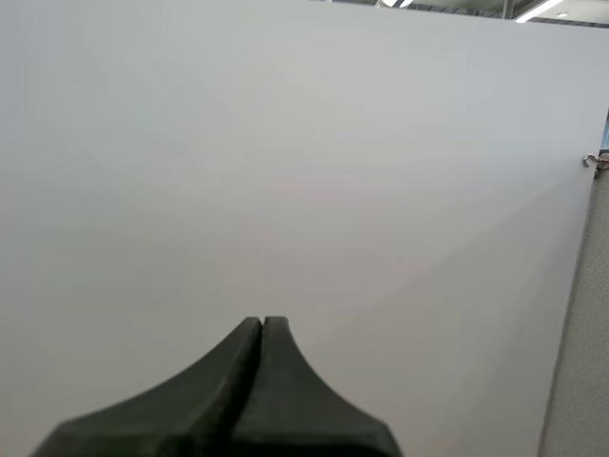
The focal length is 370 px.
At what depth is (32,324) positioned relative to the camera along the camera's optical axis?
18.16 inches

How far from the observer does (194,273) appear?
1.527 feet

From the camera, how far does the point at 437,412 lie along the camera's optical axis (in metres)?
0.534

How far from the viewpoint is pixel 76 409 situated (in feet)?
1.600

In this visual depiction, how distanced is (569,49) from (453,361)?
427 mm

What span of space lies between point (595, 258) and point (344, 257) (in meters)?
0.334

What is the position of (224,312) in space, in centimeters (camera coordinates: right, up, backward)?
(-10.8, -10.5, -47.9)

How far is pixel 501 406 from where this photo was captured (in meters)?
0.540

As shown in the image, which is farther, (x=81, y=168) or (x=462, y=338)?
(x=462, y=338)

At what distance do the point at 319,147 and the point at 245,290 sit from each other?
20.4 cm

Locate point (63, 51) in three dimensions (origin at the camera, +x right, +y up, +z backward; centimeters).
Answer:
(-27.1, 20.1, -40.6)

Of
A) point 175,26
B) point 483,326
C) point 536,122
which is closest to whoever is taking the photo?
point 175,26

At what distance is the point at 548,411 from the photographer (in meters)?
0.545

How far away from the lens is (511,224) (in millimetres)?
486

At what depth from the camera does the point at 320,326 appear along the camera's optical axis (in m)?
0.494

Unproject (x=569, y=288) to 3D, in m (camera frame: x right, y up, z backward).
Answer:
(0.368, -0.079, -0.511)

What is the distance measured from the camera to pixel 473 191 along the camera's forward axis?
0.473 m

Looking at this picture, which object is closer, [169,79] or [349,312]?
[169,79]

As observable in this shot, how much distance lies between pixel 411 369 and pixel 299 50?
44.2 cm

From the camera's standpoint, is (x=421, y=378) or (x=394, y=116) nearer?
(x=394, y=116)

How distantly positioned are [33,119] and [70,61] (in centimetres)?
7.9

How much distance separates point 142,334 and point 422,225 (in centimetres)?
38.9

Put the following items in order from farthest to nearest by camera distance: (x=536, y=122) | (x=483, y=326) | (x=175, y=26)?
(x=483, y=326) → (x=536, y=122) → (x=175, y=26)
